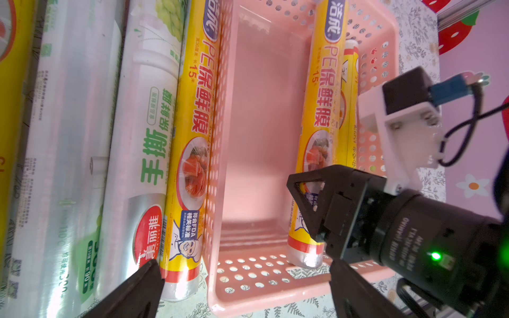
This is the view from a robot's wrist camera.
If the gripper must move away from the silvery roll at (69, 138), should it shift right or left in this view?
right
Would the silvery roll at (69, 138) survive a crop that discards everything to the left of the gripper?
no
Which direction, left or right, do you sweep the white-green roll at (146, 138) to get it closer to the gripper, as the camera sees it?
right
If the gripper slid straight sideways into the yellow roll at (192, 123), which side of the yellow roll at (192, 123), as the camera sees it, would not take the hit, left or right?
left
